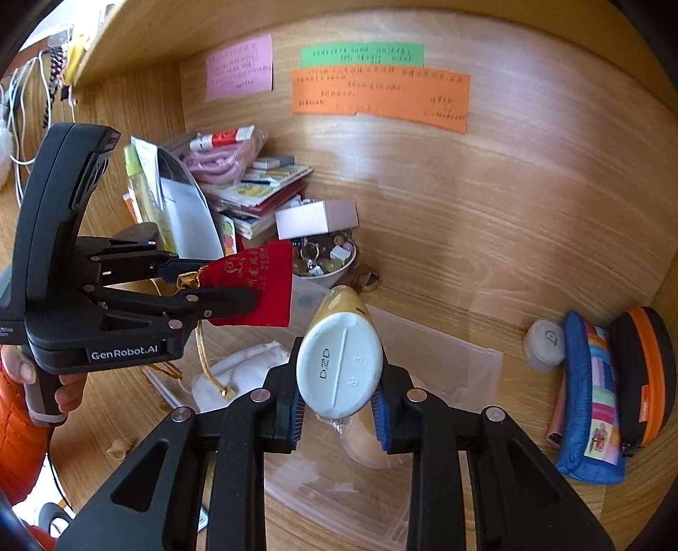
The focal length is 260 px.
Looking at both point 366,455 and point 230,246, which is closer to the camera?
point 366,455

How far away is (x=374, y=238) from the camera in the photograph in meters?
0.33

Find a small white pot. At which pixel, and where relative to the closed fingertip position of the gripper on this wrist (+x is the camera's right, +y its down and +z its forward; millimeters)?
[545,343], offset (247, 37, 99)

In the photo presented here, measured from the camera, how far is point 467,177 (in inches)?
9.11

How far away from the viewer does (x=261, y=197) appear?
0.846 ft

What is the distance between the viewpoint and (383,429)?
0.07 m

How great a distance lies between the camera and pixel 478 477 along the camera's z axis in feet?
0.17

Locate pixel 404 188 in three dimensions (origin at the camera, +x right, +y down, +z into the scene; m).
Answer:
(0.078, -0.105, 0.276)

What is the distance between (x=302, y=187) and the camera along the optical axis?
12.96 inches

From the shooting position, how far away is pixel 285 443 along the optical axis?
0.07m

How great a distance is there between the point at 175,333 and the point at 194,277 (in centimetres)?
7.3

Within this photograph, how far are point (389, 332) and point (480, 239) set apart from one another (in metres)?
0.15

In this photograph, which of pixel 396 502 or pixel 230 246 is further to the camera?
pixel 230 246

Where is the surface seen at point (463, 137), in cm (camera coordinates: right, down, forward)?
(12.8, -14.4, 21.0)

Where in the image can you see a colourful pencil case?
(593,399)

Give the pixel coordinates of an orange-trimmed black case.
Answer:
(644, 369)

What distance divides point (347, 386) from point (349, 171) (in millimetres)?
276

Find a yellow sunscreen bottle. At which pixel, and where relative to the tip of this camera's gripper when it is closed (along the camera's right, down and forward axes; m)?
[339, 360], offset (0.000, -0.011, -0.048)

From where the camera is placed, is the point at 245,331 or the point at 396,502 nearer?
the point at 396,502

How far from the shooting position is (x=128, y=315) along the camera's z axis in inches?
3.60

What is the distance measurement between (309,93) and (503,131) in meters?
0.22
